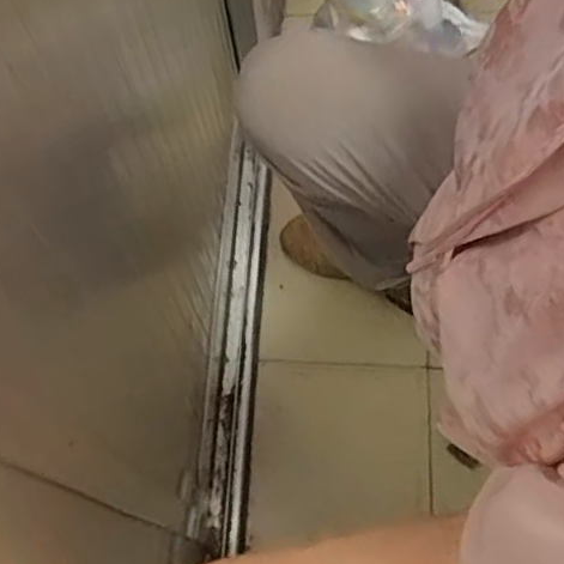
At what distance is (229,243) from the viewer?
101.4 cm

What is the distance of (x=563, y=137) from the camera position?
0.945 ft

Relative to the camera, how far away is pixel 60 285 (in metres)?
0.92

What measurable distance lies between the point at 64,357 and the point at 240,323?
0.23 metres

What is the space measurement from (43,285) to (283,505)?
400mm

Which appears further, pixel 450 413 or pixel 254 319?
pixel 254 319

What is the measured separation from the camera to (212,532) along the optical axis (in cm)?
86.6

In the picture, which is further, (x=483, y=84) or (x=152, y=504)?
(x=152, y=504)

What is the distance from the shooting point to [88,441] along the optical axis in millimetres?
840

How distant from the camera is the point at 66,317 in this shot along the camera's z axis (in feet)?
2.82

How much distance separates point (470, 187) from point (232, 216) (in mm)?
683

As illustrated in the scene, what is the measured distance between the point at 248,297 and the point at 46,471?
338mm

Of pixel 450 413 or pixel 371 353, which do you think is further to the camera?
pixel 371 353

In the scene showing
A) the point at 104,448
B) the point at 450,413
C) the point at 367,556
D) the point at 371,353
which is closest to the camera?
the point at 367,556

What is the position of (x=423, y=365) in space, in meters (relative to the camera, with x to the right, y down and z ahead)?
(0.185, 0.110, 0.964)

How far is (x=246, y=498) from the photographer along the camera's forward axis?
896mm

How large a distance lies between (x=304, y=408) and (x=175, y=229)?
35.4 cm

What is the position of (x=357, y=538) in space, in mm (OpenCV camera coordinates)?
(44, 148, 426)

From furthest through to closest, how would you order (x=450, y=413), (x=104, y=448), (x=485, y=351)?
(x=104, y=448), (x=450, y=413), (x=485, y=351)

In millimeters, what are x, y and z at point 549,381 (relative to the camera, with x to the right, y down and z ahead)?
(101, 38, 281)

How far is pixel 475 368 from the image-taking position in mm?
359

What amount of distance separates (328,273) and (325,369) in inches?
5.35

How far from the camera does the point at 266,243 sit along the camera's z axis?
1.02 m
